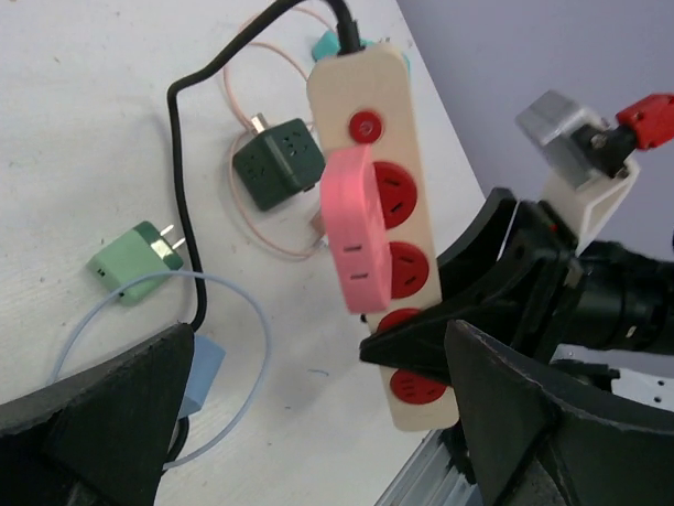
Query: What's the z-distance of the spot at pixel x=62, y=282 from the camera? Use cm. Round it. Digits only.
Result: 28
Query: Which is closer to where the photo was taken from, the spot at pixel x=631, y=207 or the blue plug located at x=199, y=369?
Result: blue plug located at x=199, y=369
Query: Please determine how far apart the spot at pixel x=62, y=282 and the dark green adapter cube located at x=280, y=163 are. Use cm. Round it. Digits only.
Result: 18
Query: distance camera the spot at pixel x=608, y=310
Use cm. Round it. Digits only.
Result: 22
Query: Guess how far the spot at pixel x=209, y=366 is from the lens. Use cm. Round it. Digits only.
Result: 28
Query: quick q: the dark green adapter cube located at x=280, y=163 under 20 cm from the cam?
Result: no
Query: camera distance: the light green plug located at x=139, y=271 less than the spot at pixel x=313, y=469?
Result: yes
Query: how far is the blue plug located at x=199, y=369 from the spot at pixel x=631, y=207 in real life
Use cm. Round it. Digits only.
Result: 64
